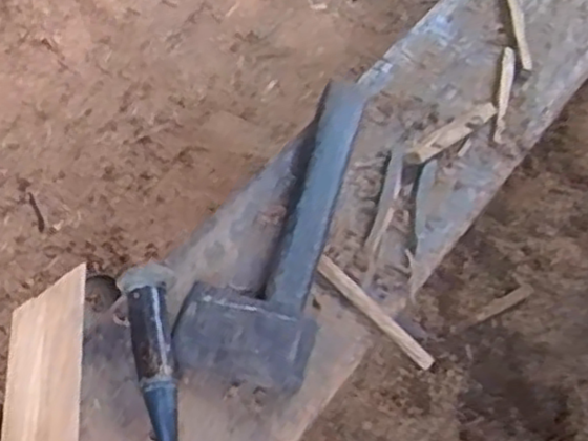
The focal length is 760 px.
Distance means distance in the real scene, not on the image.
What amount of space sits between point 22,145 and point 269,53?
0.67m

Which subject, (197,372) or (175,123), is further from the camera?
(175,123)

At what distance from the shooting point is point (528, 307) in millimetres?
1284

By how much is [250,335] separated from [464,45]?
482 mm

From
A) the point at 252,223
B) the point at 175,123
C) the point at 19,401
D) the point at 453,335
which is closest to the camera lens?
the point at 19,401

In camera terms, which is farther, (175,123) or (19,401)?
(175,123)

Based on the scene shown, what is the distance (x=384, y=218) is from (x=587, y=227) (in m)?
0.68

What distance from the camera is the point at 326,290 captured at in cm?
70.5

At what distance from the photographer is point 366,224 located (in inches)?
29.59

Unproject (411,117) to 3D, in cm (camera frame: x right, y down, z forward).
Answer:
(11.1, -10.7, 84.2)

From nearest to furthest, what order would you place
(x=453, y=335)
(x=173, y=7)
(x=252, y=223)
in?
(x=252, y=223)
(x=453, y=335)
(x=173, y=7)

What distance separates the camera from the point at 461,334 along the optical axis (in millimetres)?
1258

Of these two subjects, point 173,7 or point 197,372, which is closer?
point 197,372

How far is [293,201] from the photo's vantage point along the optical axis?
0.73 metres

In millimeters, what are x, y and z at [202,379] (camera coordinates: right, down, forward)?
(-77, 130, 621)

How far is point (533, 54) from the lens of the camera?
38.06 inches

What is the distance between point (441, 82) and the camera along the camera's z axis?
87.1cm

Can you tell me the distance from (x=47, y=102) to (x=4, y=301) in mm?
454

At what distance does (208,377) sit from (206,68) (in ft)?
3.88

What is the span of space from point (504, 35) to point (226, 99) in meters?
0.79

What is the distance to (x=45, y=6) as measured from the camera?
5.265 feet

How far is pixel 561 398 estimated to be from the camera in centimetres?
120.7

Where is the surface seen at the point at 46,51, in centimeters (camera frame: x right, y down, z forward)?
(-52.1, -35.9, 154.1)
